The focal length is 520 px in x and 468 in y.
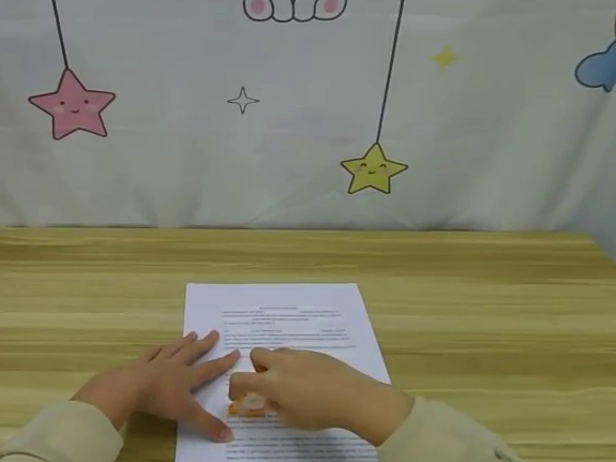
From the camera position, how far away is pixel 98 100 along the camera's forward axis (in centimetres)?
62.4

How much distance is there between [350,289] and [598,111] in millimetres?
393

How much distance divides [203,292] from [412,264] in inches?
11.38

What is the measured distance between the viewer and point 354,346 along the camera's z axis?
1.979ft

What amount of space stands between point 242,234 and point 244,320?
0.20 meters

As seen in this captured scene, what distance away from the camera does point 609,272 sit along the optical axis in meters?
0.77

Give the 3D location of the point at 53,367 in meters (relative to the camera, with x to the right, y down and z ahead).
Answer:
(-0.266, 0.160, 0.520)

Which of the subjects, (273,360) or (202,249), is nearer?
(273,360)

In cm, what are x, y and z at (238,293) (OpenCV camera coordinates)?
(-8.8, 8.7, 65.4)

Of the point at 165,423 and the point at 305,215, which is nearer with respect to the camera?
the point at 165,423

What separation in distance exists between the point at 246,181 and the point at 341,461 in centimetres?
40.8

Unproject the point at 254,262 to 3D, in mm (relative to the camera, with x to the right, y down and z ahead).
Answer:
(-74, 48, 721)

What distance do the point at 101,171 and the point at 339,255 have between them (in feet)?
1.17

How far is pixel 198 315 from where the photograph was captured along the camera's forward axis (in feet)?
2.01

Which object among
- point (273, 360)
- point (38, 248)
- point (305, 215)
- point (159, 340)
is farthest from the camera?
point (305, 215)

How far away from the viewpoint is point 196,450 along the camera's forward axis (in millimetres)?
477

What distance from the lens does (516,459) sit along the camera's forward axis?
37.4 cm

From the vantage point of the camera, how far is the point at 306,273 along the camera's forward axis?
0.71 meters

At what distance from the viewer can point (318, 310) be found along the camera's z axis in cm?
64.5

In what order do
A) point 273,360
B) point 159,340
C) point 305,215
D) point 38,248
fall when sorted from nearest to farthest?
point 273,360, point 159,340, point 38,248, point 305,215

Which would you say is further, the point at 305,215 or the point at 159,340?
the point at 305,215

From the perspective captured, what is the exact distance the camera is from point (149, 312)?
1.987ft

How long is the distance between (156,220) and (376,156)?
12.89 inches
